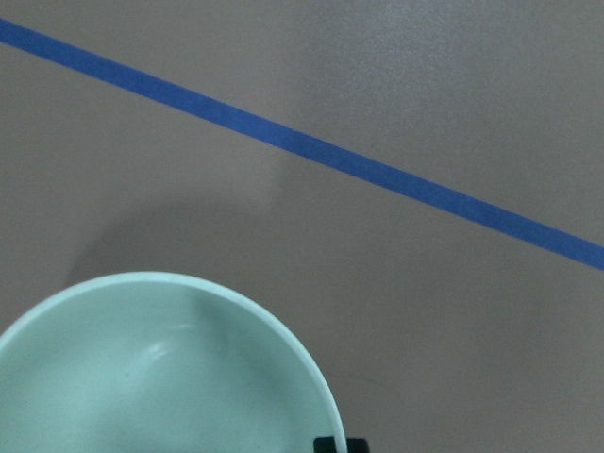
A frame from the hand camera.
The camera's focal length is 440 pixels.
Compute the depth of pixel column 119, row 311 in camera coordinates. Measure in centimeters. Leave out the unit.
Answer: 17.5
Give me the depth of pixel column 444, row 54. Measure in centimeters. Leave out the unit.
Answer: 19.9
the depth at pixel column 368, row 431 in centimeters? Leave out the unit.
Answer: 20.2
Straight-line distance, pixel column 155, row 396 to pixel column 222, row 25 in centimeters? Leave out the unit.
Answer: 16.9
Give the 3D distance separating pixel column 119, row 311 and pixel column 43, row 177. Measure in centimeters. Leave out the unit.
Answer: 7.8
